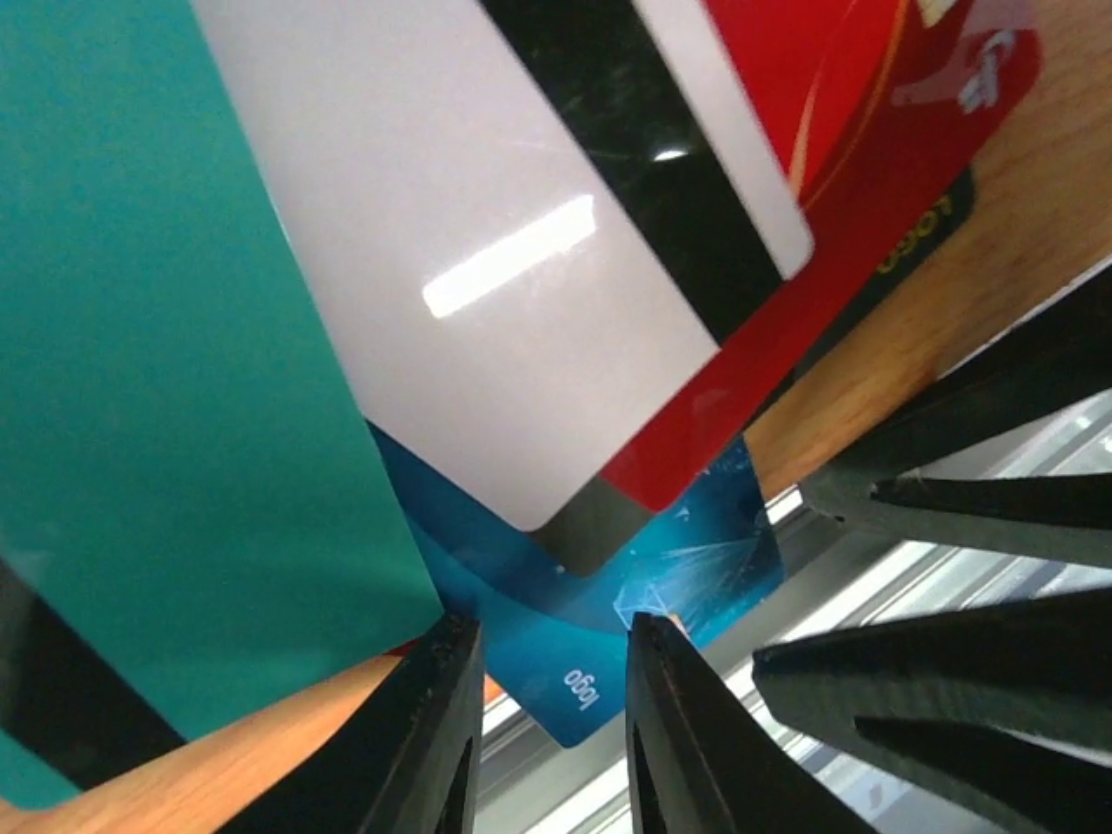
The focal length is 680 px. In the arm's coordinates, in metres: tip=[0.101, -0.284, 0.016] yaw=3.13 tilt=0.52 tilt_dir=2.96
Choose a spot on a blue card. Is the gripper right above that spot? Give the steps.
Blue card: at (701, 563)
Where the gripper would land: (529, 615)
Offset right in the image ~ 0.032 m
Offset up in the image ~ -0.004 m
Image right, in the arm's axes = (cos(yaw), sin(yaw)) = (cos(3.13), sin(3.13)) = (-1.000, 0.012)
Image up, in the arm's axes = (-sin(yaw), cos(yaw)) = (-0.012, -1.000)
Move = offset right * image right + offset up * image up = 0.032 * (-1.000, 0.012) + (-0.004) * (-0.012, -1.000) = (-0.032, 0.004) m
New position = tip + move = (0.101, -0.284) + (-0.032, 0.004) = (0.069, -0.280) m
Length of the move = sqrt((-0.032)**2 + 0.004**2) = 0.032 m
Lined up (within 0.02 m)? 0.032 >= 0.02, so no
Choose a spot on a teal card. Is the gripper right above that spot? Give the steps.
Teal card: at (198, 508)
Where the gripper would land: (529, 615)
Offset right in the image ~ -0.037 m
Offset up in the image ~ 0.034 m
Image right, in the arm's axes = (cos(yaw), sin(yaw)) = (cos(3.13), sin(3.13)) = (-1.000, 0.012)
Image up, in the arm's axes = (-sin(yaw), cos(yaw)) = (-0.012, -1.000)
Move = offset right * image right + offset up * image up = -0.037 * (-1.000, 0.012) + 0.034 * (-0.012, -1.000) = (0.037, -0.034) m
New position = tip + move = (0.101, -0.284) + (0.037, -0.034) = (0.138, -0.318) m
Length of the move = sqrt(0.037**2 + (-0.034)**2) = 0.050 m
Lined up (within 0.02 m)? 0.050 >= 0.02, so no
